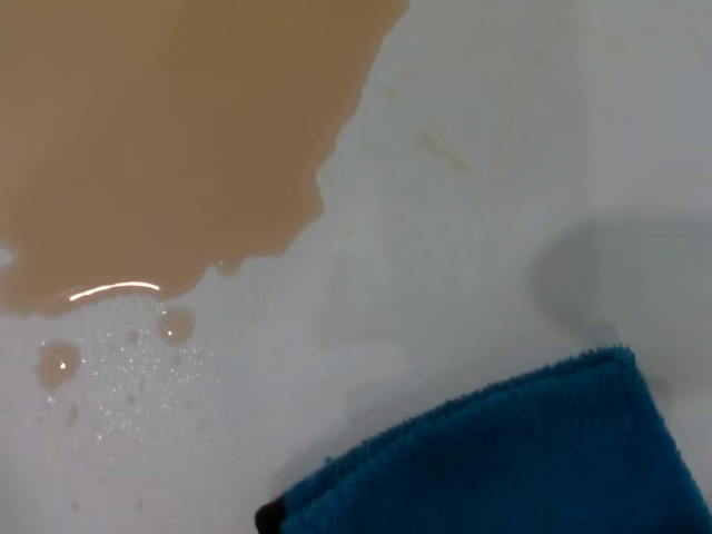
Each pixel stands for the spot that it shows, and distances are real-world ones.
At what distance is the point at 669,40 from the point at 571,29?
0.097ft

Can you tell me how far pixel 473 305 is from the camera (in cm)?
20.5

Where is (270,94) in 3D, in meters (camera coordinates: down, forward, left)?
(-0.053, 0.205, 0.028)

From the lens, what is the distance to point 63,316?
20.4cm

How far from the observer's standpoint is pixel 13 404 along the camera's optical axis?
20.4 cm

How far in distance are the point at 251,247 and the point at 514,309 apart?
0.269 ft

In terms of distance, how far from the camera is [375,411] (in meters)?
0.204

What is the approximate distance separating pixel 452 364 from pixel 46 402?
123 mm

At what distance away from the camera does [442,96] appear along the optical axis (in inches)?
8.05

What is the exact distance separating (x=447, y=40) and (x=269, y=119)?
0.059 meters

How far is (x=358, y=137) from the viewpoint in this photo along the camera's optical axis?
20.5 cm

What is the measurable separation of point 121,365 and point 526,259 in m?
0.126

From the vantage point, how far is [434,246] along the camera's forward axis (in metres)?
0.205

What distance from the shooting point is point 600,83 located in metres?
0.204

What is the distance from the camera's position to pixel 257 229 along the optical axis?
0.671 ft

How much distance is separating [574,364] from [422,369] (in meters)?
0.046

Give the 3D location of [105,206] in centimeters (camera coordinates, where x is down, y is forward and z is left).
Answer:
(-1.9, 20.3, 7.7)

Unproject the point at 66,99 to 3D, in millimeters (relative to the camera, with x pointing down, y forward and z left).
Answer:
(-50, 203, 89)
